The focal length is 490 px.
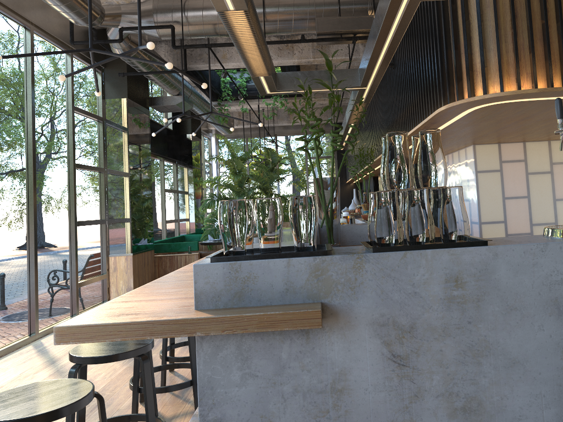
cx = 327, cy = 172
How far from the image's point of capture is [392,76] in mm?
5988

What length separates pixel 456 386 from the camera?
5.31 ft

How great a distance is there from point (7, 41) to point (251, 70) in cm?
390

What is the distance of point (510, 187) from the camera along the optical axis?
621cm

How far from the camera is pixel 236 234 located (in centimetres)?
167

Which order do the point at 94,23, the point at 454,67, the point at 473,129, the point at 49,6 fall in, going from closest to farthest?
the point at 454,67 < the point at 473,129 < the point at 94,23 < the point at 49,6

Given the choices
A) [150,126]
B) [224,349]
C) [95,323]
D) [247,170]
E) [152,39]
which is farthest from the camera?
[247,170]

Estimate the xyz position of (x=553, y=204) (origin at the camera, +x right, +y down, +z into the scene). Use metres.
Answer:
(2.87, 0.42, 6.21)

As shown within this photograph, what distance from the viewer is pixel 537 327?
164cm

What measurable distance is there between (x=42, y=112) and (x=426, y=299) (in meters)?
6.12

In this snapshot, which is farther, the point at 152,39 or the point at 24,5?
the point at 152,39

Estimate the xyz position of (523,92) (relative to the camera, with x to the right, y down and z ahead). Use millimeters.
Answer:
(1289, -524, 3218)

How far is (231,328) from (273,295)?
0.18 metres

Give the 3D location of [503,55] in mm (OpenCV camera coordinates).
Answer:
(1206, -798, 3351)

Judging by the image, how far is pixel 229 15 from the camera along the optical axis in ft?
7.81

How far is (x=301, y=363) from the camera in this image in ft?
5.30

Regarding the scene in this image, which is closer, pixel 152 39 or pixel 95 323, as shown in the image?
pixel 95 323

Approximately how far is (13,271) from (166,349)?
270 centimetres

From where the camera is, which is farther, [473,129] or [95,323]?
[473,129]

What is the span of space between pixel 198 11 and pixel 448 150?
3.74 metres

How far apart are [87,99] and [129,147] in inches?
37.2

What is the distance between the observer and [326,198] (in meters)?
3.52

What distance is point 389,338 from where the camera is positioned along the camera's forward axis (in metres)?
1.63
